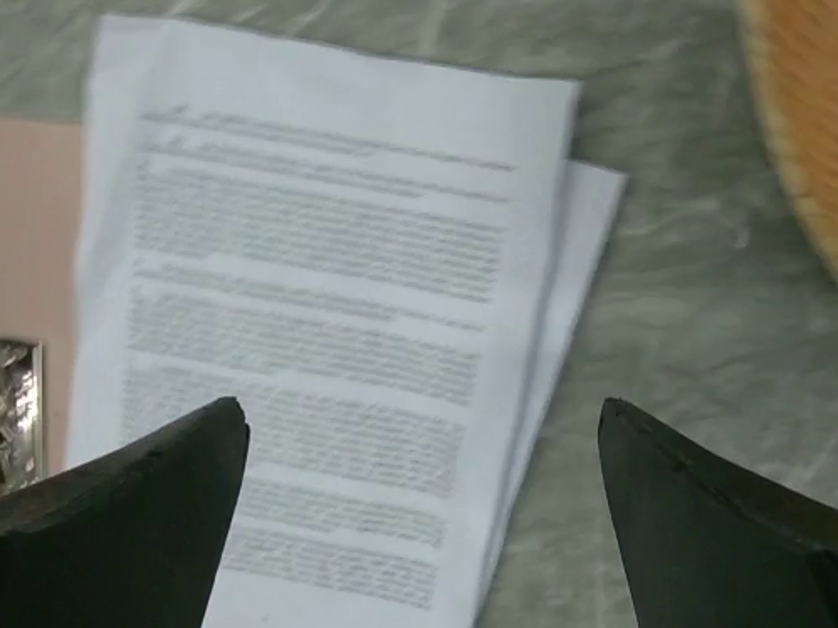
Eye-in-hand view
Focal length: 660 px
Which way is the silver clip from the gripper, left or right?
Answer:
left
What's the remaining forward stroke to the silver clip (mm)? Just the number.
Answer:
91
